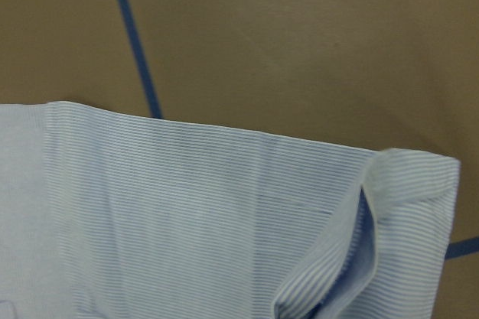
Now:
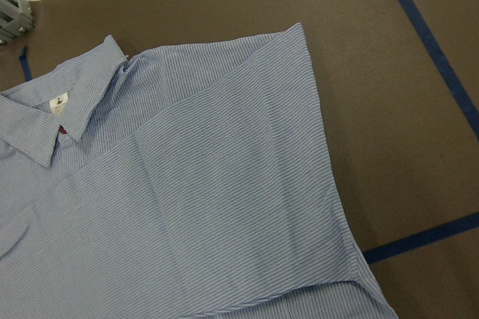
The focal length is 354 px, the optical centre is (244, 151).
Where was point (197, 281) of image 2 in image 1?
out of view
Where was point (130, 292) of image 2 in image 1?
out of view
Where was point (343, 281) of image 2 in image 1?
out of view
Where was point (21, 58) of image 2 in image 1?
out of view
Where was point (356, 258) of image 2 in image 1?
out of view
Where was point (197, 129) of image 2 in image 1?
out of view
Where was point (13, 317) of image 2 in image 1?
out of view
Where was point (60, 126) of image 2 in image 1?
out of view
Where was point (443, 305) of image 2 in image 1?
out of view
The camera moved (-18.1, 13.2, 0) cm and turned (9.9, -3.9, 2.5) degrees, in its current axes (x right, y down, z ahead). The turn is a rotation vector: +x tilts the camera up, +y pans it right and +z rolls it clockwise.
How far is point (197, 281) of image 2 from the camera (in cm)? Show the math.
Same point in image 1: out of view, so can't triangulate
Estimated depth ≈ 30.5 cm
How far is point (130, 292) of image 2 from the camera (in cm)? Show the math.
Same point in image 1: out of view, so can't triangulate
Estimated depth ≈ 32.5 cm
